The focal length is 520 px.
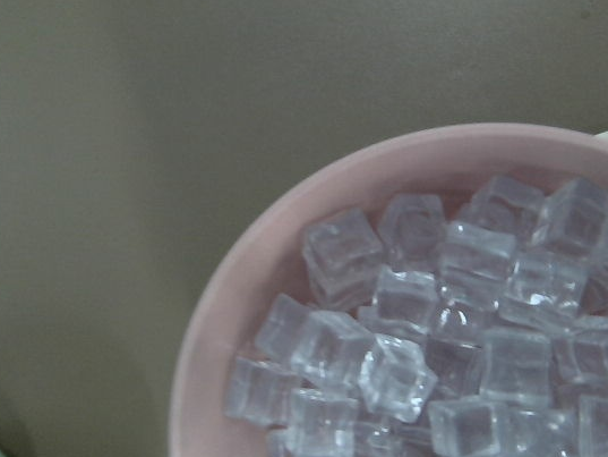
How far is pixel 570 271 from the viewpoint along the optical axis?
0.18m

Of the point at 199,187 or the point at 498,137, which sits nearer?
the point at 498,137

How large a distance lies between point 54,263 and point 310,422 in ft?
0.65

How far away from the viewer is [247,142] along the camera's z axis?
28.7 centimetres

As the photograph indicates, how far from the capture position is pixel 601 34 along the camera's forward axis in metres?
0.24

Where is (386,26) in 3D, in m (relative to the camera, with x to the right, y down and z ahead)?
(0.042, -0.103, 0.269)

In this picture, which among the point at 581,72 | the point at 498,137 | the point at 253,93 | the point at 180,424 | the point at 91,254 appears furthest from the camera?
the point at 91,254

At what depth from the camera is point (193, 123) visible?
29.6 centimetres

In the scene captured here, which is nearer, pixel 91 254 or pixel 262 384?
pixel 262 384

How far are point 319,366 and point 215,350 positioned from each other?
0.04m

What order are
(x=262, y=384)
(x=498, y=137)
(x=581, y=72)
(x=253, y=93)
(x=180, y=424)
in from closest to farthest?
(x=498, y=137) → (x=180, y=424) → (x=262, y=384) → (x=581, y=72) → (x=253, y=93)

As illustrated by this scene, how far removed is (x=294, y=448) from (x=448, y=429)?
5.8 cm

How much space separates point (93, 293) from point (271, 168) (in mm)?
127

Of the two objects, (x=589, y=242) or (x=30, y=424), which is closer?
(x=589, y=242)

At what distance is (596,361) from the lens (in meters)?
0.18

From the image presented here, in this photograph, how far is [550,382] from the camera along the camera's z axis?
18.2 centimetres

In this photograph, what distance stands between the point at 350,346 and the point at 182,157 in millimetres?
156

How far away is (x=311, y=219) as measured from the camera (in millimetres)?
190

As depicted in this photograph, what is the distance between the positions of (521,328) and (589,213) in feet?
0.15

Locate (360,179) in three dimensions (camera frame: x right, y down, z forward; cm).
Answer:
(1.9, -1.6, 17.7)

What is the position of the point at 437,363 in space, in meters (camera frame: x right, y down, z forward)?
(0.050, 0.051, 0.194)

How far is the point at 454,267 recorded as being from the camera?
18.5 cm

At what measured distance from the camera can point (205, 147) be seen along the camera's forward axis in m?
0.29
